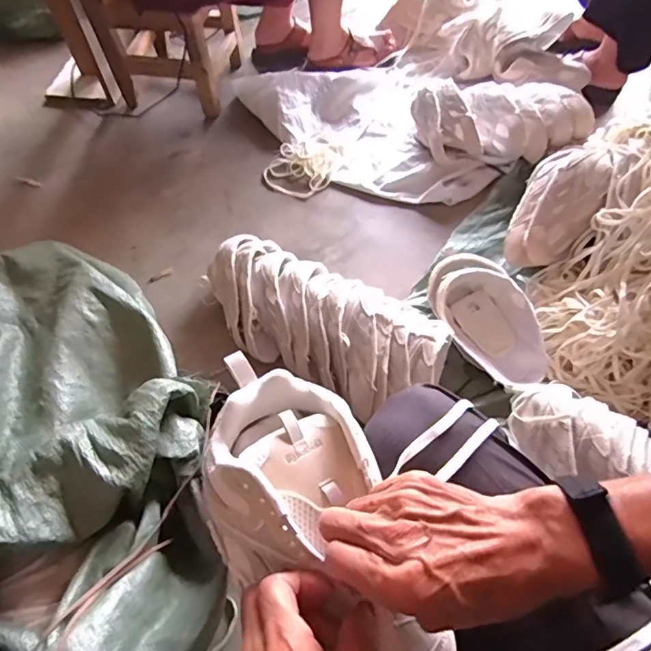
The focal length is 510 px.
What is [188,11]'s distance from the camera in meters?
1.151

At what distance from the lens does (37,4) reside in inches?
62.26

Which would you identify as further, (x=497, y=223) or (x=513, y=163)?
(x=513, y=163)

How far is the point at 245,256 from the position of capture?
940 millimetres

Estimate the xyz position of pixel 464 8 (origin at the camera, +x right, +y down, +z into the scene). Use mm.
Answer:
(375, -857, 1377)

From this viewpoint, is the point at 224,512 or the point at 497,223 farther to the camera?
the point at 497,223

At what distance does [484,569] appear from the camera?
28.4 centimetres

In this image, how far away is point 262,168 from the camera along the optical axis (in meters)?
1.253

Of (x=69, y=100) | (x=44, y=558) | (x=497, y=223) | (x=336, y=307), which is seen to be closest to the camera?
(x=44, y=558)

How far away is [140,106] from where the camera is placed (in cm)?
139.4

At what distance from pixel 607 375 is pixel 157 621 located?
2.601 feet

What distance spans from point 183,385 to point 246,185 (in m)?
0.636

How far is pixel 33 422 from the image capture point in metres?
0.778

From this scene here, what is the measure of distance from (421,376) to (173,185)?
799mm

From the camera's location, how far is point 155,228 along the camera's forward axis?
1165 millimetres

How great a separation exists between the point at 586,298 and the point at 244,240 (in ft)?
2.095

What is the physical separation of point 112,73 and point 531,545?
4.832ft

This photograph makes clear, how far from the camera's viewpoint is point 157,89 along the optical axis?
141.4cm

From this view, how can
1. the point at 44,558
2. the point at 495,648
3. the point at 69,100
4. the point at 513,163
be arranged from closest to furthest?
the point at 495,648 → the point at 44,558 → the point at 513,163 → the point at 69,100

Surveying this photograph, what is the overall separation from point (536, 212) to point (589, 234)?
10.9cm

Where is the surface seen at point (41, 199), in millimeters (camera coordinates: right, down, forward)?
(-687, -305, 1235)

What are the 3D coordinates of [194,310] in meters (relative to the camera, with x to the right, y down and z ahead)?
(-0.261, -0.031, 1.013)

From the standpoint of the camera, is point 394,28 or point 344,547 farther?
point 394,28
